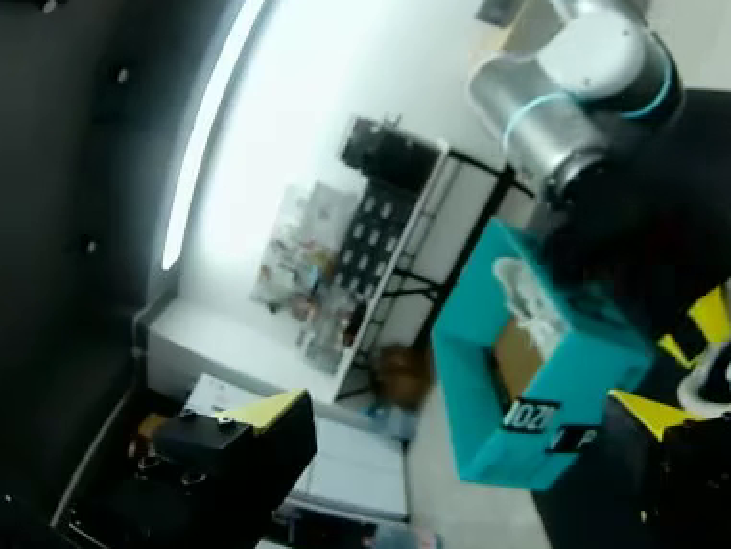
Less than 4 m between the lens and the surface at (121, 238)? Reply YES or NO.
YES
How far does the surface at (526, 548) sit from the surface at (160, 254)? No need to be exact.
3.1 m
Tell me the distance from the viewpoint to the surface at (526, 548). No need to be exact.
1.4 m
Is the surface at (442, 304) farther from the camera than the surface at (160, 254), or is it the other way around?
the surface at (442, 304)
How far is the surface at (459, 16) from where the picture was taken? No need to be exact.
2.5 m
